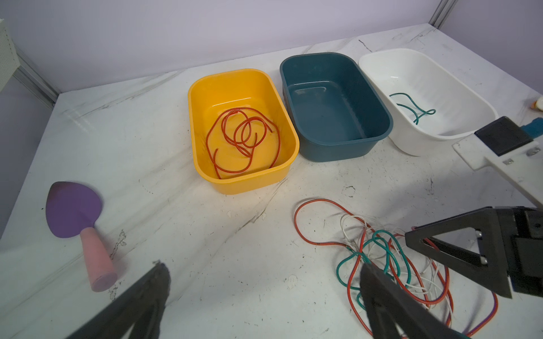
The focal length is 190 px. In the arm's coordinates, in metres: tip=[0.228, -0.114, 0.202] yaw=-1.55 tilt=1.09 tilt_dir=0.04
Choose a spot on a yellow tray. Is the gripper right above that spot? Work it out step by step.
Yellow tray: pixel (243, 178)
Going straight down, the gripper lands at: (269, 299)
Offset right in the image ~ -0.032 m
Offset up in the image ~ 0.130 m
Image right, in the arm's axes = (cos(yaw), sin(yaw)) = (cos(-1.55), sin(-1.55)) = (0.021, -1.000)
Image up, in the arm's axes = (-sin(yaw), cos(yaw)) = (1.000, 0.021)
Move = offset right * image right + offset up * image up = -0.032 * (0.021, -1.000) + 0.130 * (1.000, 0.021) = (0.129, 0.035) m
New position = tip + move = (0.228, -0.114) + (0.129, 0.035) = (0.357, -0.079) m
Distance to move = sqrt(0.129**2 + 0.035**2) = 0.134 m
Lined up (within 0.02 m)? 0.134 >= 0.02, so no
